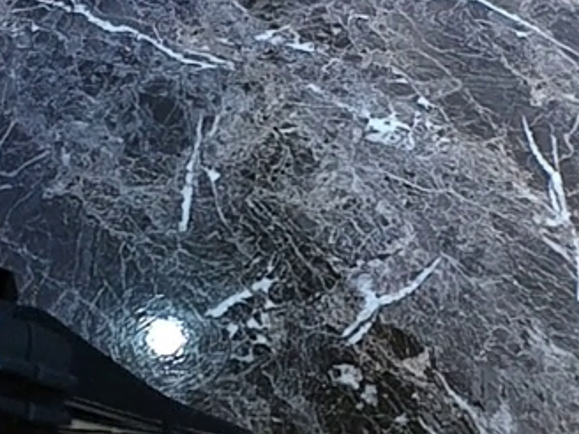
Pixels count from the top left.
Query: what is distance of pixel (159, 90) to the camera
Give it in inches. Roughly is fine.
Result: I'd estimate 16 inches.
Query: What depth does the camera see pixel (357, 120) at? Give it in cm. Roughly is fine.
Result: Roughly 38 centimetres.
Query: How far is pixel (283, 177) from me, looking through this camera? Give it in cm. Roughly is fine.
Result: 36 centimetres from the camera.
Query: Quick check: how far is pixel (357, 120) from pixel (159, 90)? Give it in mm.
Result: Somewhere around 135 millimetres.
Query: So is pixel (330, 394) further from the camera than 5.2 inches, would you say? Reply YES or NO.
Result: YES
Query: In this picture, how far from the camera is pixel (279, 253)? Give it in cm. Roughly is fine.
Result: 33 centimetres.
